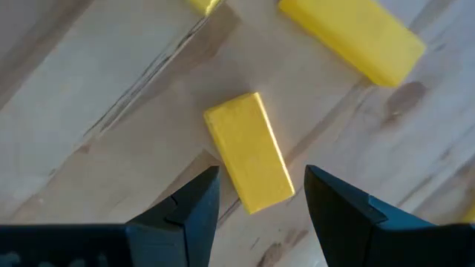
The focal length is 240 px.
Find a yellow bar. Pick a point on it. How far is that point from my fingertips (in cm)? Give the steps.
Where the fingertips would meet: pixel (265, 175), depth ≈ 10.9 cm
Yellow bar: pixel (249, 151), depth ≈ 12.3 cm
Ahead = object depth - fingertip depth = 12.3 - 10.9 = 1.4 cm
Right of the fingertips ≈ -0.7 cm
Down from the fingertips ≈ -1.0 cm
Distance = √(ahead² + right² + down²) = √(1.4² + (-0.7)² + (-1.0)²) = 1.9 cm
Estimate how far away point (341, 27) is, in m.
0.115
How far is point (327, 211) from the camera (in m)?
0.082
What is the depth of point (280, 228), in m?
0.154
